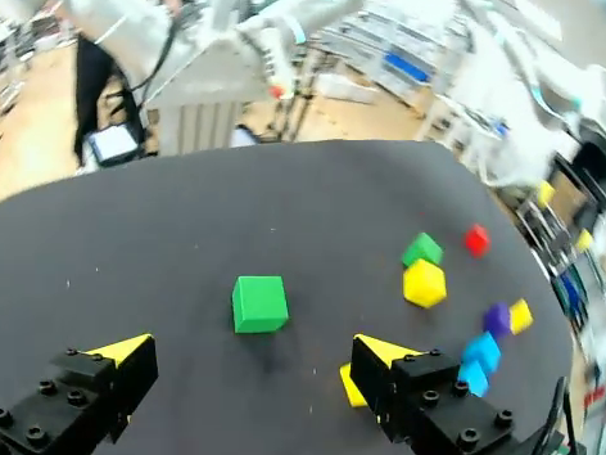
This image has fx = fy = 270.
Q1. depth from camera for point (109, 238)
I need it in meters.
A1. 0.178m

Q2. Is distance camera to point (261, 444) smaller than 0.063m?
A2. Nope

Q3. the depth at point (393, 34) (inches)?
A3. 143.3in

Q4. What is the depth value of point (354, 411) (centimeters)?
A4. 16.3cm

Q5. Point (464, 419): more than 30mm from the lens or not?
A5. Yep

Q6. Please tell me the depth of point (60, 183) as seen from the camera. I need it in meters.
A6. 0.186m

